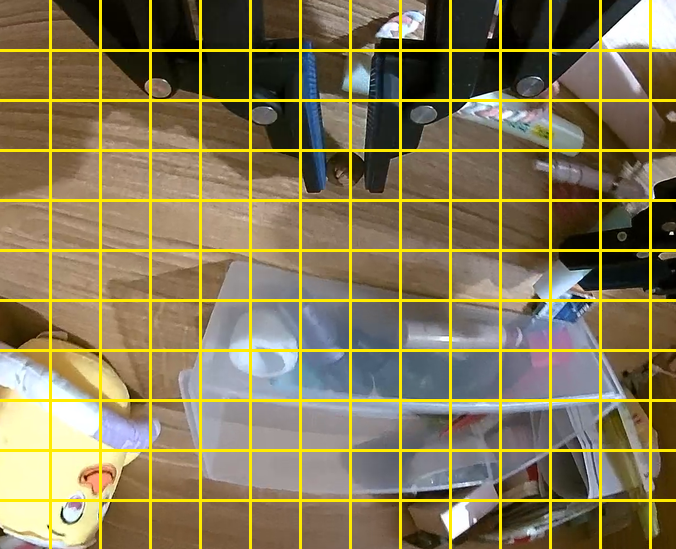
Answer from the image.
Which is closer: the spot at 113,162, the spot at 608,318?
The spot at 113,162
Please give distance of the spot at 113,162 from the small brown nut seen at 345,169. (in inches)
4.3 inches
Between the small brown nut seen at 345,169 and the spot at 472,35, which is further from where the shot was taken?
The small brown nut seen at 345,169
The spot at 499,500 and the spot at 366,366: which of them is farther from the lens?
The spot at 499,500
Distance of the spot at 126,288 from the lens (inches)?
7.2 inches
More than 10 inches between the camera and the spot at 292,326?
No
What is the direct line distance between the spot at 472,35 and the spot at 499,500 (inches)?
15.7 inches
